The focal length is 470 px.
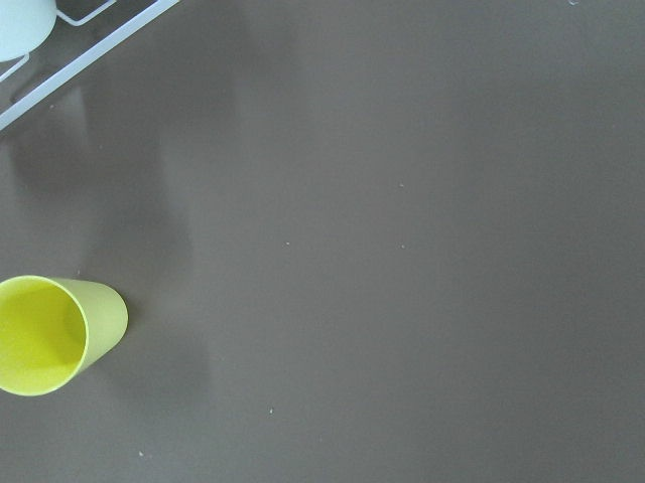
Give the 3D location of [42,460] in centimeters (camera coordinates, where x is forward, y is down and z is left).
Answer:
(36.7, 17.0, 22.1)

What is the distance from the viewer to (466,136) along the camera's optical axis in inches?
14.45

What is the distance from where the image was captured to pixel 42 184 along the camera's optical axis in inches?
14.54

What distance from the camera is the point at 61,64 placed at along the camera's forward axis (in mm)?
369

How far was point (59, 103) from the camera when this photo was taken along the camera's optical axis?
370mm

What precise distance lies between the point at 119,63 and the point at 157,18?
0.047 m

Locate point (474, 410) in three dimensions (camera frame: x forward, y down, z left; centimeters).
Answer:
(36.5, 12.9, -11.8)

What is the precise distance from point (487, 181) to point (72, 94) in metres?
0.334

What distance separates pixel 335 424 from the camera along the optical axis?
1.198 feet

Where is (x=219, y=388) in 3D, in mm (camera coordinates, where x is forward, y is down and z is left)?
(366, 113, 81)

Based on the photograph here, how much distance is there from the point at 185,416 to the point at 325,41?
1.029 ft

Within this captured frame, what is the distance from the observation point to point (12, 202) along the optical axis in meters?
0.369

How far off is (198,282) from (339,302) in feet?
0.366

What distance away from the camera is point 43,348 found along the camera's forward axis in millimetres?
336

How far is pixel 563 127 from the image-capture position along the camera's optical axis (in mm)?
367

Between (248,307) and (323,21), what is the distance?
0.233 metres

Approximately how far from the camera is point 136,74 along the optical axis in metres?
0.370

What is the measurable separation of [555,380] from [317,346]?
18.7cm
